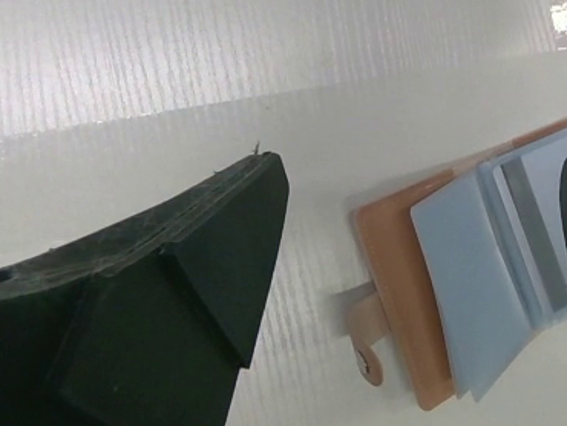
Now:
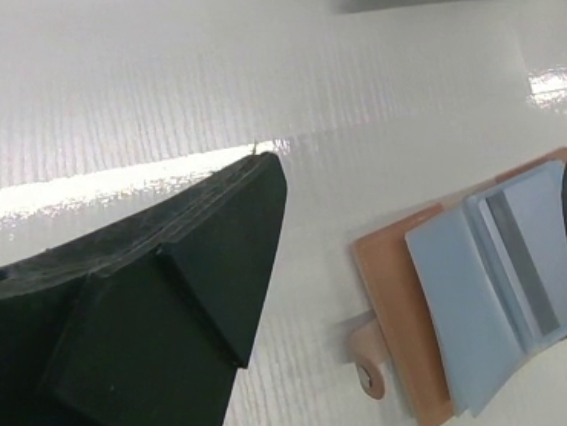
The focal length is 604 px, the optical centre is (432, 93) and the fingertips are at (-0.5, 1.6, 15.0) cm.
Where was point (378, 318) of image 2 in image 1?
[379, 291]
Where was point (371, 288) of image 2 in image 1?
[372, 259]
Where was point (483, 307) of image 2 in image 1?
[491, 280]
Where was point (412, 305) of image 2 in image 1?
[415, 280]
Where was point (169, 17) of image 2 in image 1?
out of view
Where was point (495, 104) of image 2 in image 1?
[516, 60]
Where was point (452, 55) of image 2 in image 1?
[472, 3]
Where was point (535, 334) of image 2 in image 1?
[545, 310]
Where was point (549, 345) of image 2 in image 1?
[559, 321]
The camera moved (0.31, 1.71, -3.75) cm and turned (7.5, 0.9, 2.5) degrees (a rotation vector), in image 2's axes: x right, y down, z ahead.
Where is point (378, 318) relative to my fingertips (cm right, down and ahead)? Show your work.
Match in image 1: (379, 291)
Lens distortion: small
Without the rotation = (379, 291) rotated by (-7.5, -0.9, -2.5) degrees = (377, 386)
Shift in y = 386 - 318 = 68 px
Pixels from centre = 386 - 93 = 293 px
Depth = (focal length * move down - pixels from centre * move ahead) / shift = (604 * 1.71 - 293 * (-3.75)) / 68 = (1032.84 - (-1098.75)) / 68 = 2131.59 / 68 = 31.3 cm
Right of the camera = (x - centre x) * depth / focal length = (378 - 432) * 31.3 / 604 = -2.8 cm
Down from the camera = (y - centre y) * depth / focal length = (318 - 93) * 31.3 / 604 = 11.7 cm
Offset = (right, down, depth) - fingertips = (-2.8, 11.7, 31.3) - (-0.5, 1.6, 15.0) = (-2.3, 10.1, 16.3) cm
Would the fingertips close on that exact spot? no
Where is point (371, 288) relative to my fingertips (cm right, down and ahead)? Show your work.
Match in image 1: (372, 259)
Lens distortion: small
Without the rotation = (372, 259) rotated by (-7.5, -0.9, -2.5) degrees = (369, 351)
Shift in y = 351 - 288 = 63 px
Pixels from centre = 351 - 93 = 258 px
Depth = (focal length * move down - pixels from centre * move ahead) / shift = (604 * 1.71 - 258 * (-3.75)) / 63 = (1032.84 - (-967.5)) / 63 = 2000.34 / 63 = 31.8 cm
Right of the camera = (x - centre x) * depth / focal length = (371 - 432) * 31.8 / 604 = -3.2 cm
Down from the camera = (y - centre y) * depth / focal length = (288 - 93) * 31.8 / 604 = 10.3 cm
Offset = (right, down, depth) - fingertips = (-3.2, 10.3, 31.8) - (-0.5, 1.6, 15.0) = (-2.7, 8.7, 16.8) cm
Would the fingertips close on that exact spot? no
